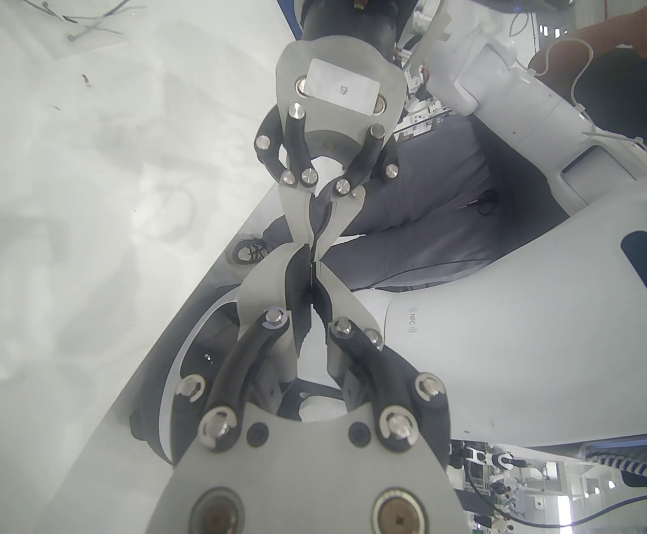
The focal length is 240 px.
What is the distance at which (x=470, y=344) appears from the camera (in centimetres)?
27.1

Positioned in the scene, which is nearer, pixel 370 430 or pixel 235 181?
pixel 370 430

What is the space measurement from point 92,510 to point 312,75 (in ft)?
3.685

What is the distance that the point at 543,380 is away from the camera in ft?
0.697

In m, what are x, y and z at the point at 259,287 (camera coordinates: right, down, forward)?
(-0.024, 0.009, 0.106)

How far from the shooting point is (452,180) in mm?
607

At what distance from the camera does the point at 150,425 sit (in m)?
0.587

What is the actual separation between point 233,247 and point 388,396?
1.165 m

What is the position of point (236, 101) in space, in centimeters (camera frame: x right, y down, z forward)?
(-12.0, -25.4, 36.1)

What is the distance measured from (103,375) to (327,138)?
0.253 metres

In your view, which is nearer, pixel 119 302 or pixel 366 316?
pixel 366 316

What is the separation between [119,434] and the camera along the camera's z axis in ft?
2.249

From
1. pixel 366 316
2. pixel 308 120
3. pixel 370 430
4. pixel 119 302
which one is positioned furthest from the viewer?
pixel 119 302

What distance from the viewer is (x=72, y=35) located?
0.625 ft

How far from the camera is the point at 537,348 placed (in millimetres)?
223

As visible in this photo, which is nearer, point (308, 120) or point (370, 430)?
point (370, 430)

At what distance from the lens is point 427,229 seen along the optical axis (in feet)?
2.178

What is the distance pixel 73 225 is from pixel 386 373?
25.9 cm

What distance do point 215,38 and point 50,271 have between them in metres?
0.386

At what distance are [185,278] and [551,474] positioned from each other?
4.235m

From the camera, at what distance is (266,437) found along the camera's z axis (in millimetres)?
60

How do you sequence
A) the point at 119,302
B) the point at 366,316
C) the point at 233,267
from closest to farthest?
the point at 366,316 → the point at 119,302 → the point at 233,267

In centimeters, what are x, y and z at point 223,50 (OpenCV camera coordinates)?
(-13.8, -32.9, 34.8)
